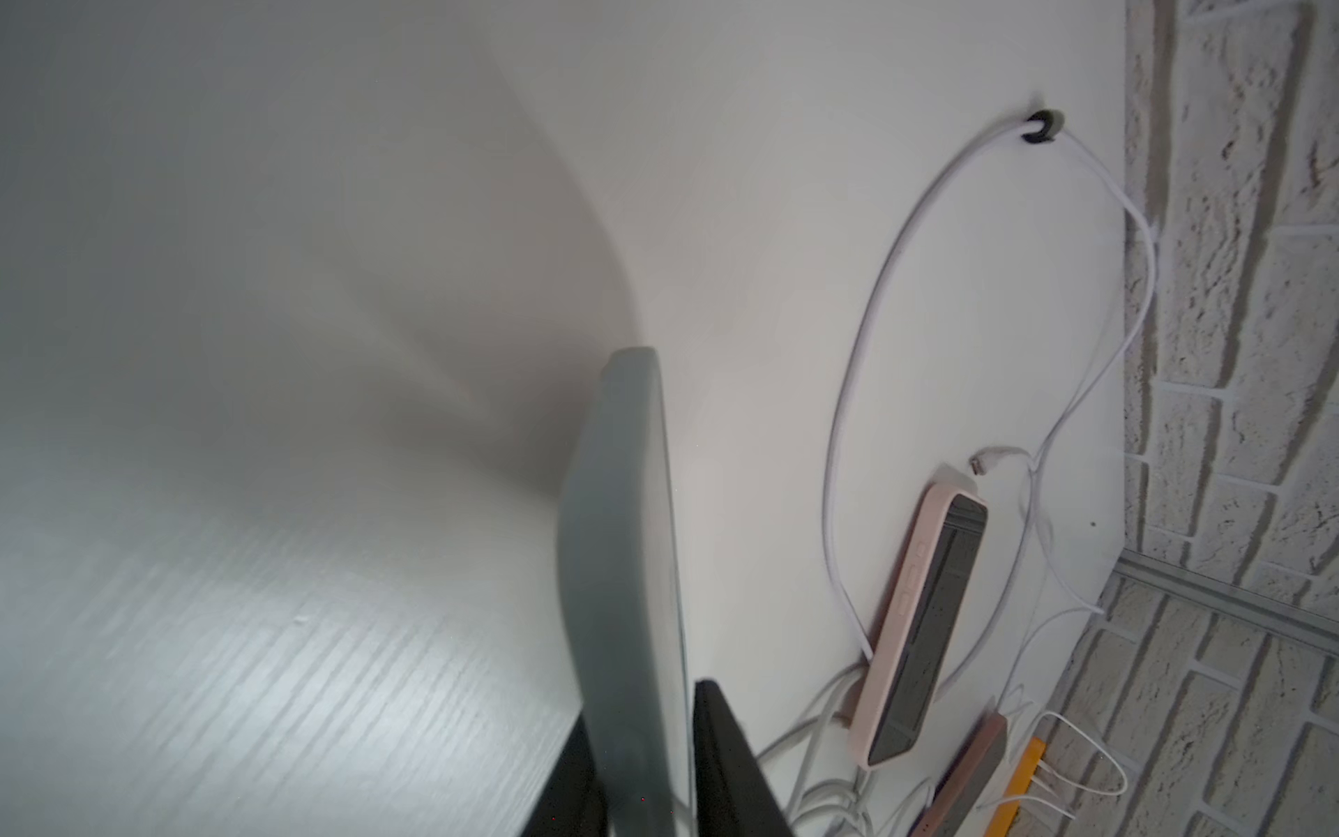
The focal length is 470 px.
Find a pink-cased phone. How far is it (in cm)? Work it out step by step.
Position in the image: (941, 495)
Endpoints: (852, 757), (959, 489)
Size in pixels = √((959 − 852)² + (757 − 489)²) = 289 px
Real size ≈ 15.0 cm
Distance from the camera = focal length × real size ÷ size in pixels = 470 × 15.0 ÷ 289 = 24.4 cm
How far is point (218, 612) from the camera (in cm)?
9.4
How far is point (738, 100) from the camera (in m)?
0.13
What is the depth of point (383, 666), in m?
0.12
